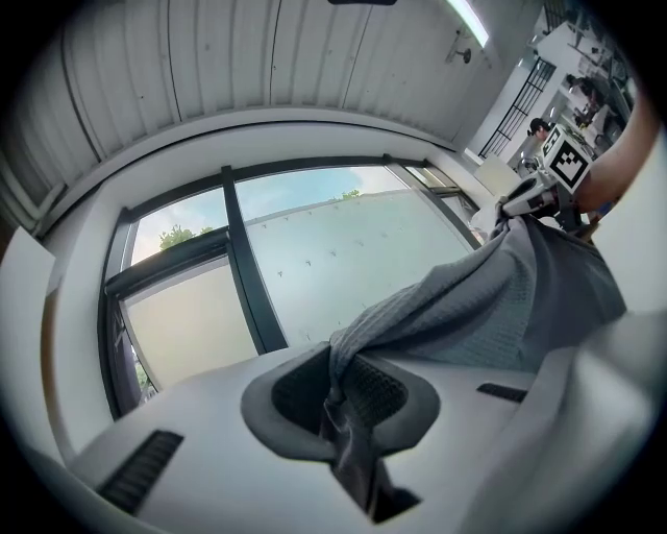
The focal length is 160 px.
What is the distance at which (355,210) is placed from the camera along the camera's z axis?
1082 mm

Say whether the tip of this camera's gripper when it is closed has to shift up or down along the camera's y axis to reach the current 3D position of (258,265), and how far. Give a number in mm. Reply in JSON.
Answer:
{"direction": "up", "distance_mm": 56}

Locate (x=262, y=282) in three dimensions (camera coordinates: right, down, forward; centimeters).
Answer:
(-29.8, 6.7, 61.2)

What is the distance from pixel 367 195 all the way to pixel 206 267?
1217 mm

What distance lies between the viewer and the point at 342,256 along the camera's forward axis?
2.839 feet

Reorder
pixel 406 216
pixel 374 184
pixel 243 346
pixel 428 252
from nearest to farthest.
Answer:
pixel 243 346 < pixel 428 252 < pixel 406 216 < pixel 374 184

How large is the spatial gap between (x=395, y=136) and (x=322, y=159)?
939mm

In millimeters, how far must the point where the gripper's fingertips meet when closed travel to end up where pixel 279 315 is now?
620

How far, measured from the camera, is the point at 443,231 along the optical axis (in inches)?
47.61

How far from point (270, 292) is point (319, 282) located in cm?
23.8

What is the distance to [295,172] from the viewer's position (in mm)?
1216

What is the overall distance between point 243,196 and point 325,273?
83.0 centimetres

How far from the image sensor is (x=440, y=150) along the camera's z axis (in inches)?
68.24

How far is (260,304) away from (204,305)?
14.41 inches

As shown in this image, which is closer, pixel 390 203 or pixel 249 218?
pixel 249 218

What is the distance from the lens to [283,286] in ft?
2.36

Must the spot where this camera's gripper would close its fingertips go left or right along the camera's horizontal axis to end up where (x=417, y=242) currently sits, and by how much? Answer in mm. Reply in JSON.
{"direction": "right", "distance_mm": 588}

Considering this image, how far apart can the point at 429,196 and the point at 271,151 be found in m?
1.50

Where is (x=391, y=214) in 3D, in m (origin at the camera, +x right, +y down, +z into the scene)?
(0.439, -0.400, 1.147)

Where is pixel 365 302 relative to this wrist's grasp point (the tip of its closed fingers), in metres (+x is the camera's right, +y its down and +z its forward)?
(0.143, 0.130, 0.647)

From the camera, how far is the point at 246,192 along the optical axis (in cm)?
100.5

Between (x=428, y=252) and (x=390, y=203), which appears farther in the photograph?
(x=390, y=203)

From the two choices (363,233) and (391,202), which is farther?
(391,202)

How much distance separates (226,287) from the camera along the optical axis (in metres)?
0.70

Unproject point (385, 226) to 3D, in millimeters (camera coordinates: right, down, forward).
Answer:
(354, -275, 1058)

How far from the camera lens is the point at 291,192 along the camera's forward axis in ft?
3.53

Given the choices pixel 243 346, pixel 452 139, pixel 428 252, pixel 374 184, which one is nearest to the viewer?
pixel 243 346
